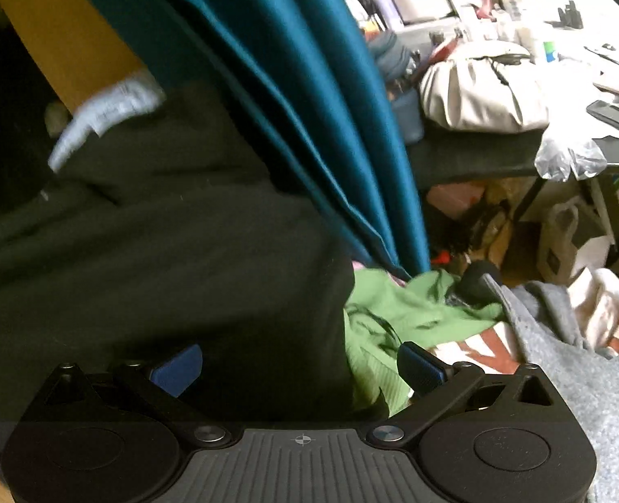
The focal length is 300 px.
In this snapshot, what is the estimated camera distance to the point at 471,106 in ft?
1.101

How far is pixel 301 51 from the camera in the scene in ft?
0.752

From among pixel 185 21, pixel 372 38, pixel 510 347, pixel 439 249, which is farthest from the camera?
pixel 439 249

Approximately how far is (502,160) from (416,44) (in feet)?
1.160

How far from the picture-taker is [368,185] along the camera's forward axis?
34.4 cm

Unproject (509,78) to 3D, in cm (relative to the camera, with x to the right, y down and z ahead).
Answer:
(26.3, -23.3, 29.0)

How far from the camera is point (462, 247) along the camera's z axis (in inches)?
25.59

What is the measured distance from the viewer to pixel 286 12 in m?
0.203

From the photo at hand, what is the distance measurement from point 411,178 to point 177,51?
0.943 feet

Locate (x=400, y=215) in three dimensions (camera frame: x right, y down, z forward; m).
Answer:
(0.118, -0.048, 0.385)

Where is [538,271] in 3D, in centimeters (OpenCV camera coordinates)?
(76.9, 5.0, 81.7)

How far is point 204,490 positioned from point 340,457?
26mm

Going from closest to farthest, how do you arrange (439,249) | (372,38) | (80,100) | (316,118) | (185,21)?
(185,21)
(316,118)
(80,100)
(372,38)
(439,249)

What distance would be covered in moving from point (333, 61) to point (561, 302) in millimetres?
419

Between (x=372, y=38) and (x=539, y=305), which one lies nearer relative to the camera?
(x=539, y=305)

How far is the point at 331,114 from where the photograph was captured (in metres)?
0.278

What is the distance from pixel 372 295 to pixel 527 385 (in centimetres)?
20.7

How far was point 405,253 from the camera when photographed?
1.425 ft

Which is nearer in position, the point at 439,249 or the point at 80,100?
the point at 80,100

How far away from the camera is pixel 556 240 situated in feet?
2.283

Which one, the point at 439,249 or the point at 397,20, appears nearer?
the point at 397,20

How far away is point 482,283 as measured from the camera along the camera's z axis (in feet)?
0.952

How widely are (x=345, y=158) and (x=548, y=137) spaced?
26.0 cm
